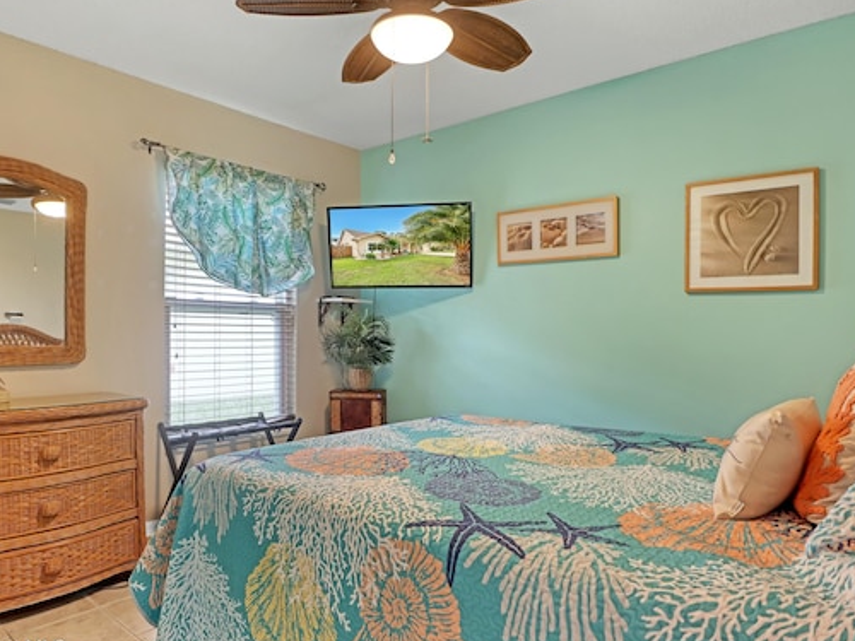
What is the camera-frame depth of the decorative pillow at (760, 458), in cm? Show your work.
Edge pixels: (789, 399), (740, 520)
Physical size parallel to the image plane ≈ 31.9 cm
Apparent size = √((789 − 740)² + (520 − 399)²) = 131 px
Focal length ≈ 580 px
Distance from the camera = focal length × physical size ÷ apparent size = 580 × 31.9 ÷ 131 = 141.2 cm
